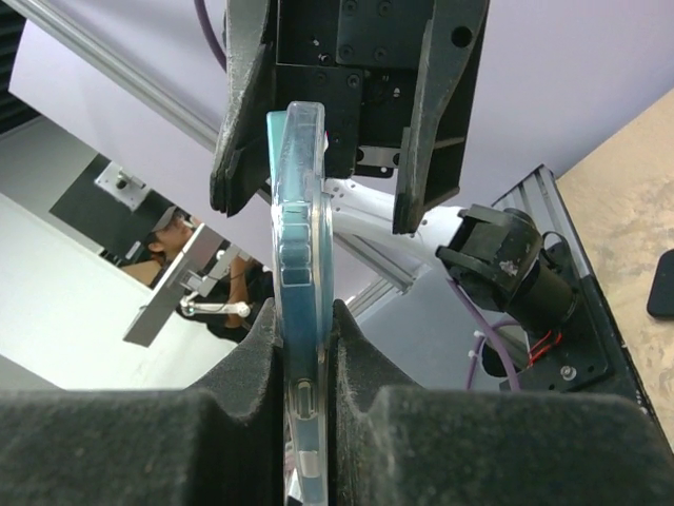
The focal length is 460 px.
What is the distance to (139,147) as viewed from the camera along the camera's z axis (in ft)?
3.141

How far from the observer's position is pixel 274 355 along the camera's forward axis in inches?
3.77

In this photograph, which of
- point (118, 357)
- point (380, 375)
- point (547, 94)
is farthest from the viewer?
point (118, 357)

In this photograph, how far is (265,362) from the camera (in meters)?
0.091

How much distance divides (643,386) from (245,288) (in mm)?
1463

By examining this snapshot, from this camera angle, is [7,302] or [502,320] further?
[7,302]

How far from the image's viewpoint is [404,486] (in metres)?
0.030

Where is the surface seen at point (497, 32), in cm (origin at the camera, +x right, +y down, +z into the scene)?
(20.6, -28.4, 60.2)

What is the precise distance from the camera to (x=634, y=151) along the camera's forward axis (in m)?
0.566

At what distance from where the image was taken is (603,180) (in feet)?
1.905

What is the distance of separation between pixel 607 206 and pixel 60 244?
3378mm

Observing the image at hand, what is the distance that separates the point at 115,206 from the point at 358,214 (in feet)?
2.888

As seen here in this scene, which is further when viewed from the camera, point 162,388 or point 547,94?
point 162,388

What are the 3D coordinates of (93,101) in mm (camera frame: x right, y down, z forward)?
(-503, -311, 913)

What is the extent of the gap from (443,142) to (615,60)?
0.545 m

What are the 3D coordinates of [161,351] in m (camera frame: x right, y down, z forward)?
(-1.194, 0.669, 3.026)

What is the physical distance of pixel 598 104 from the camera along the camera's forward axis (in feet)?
2.082

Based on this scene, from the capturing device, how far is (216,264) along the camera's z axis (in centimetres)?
127.4

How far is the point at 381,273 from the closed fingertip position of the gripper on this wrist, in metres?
0.729

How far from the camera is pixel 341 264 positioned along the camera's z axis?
3.354 ft

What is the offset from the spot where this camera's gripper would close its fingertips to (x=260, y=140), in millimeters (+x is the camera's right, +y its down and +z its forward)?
(-20, -61, 26)

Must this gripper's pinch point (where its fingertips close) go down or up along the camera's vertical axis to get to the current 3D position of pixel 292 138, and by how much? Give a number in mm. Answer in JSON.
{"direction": "up", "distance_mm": 45}

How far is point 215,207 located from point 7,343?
3.169m

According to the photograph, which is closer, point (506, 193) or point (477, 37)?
point (477, 37)

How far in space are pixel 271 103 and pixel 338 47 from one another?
0.039m

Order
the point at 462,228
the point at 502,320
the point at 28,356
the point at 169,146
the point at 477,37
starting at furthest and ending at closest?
the point at 28,356 > the point at 169,146 > the point at 502,320 > the point at 462,228 > the point at 477,37

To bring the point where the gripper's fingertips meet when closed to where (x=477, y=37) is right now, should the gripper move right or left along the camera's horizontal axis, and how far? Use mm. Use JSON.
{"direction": "right", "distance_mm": 64}
